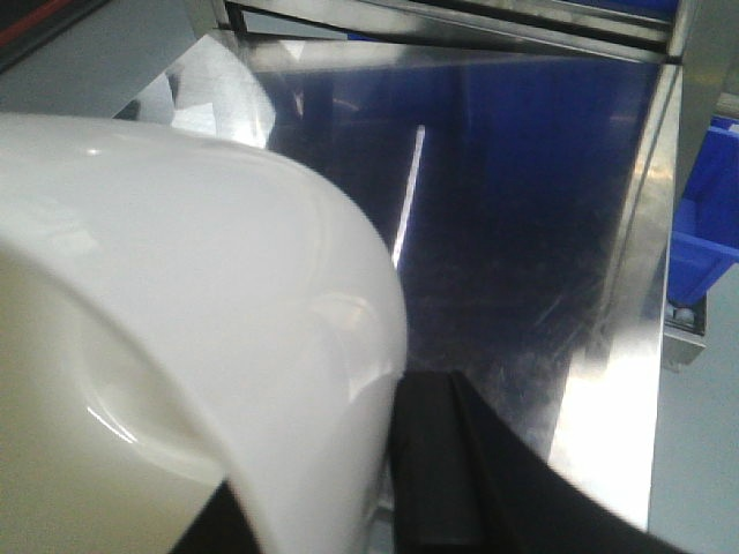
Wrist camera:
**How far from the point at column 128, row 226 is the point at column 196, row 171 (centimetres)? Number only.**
2

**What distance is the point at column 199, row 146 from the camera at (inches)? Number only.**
4

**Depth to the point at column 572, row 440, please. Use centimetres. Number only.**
32

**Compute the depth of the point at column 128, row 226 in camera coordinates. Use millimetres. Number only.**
78

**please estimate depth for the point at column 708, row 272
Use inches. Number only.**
43

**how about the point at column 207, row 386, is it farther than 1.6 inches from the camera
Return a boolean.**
true

